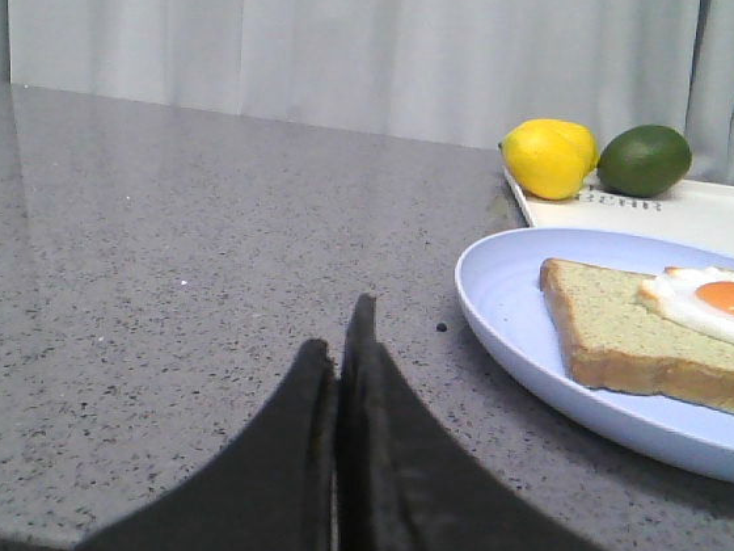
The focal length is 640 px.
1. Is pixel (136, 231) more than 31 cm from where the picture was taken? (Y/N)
Y
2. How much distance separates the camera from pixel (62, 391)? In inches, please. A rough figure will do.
10
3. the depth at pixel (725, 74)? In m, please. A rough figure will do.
0.71
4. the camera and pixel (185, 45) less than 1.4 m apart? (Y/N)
Y
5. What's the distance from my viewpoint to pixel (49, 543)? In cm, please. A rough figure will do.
19
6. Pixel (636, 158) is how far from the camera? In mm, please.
599
